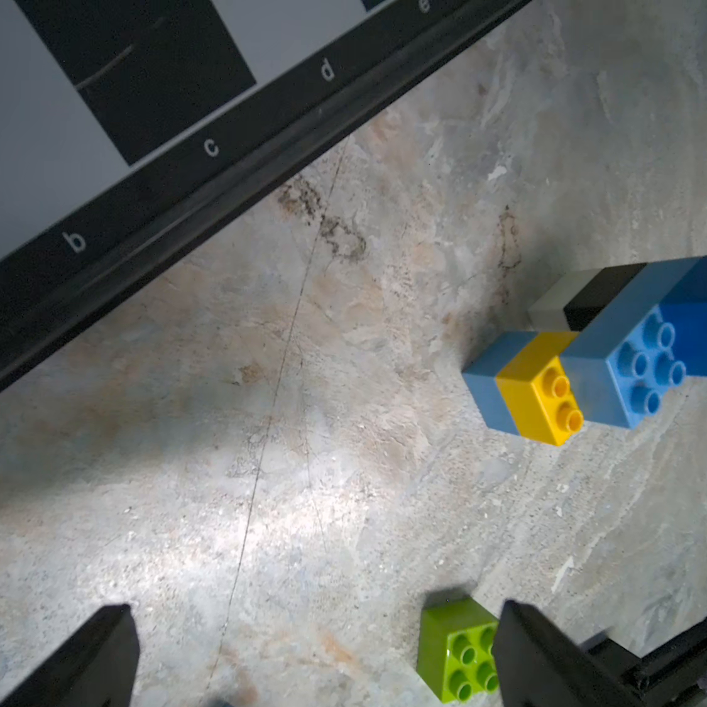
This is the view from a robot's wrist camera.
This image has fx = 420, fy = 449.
Figure out whether the lime-green square brick lies left or right of the hand.
right

What forward advance puts the fingertips level with the lime-green square brick? No need to be exact.
2 inches

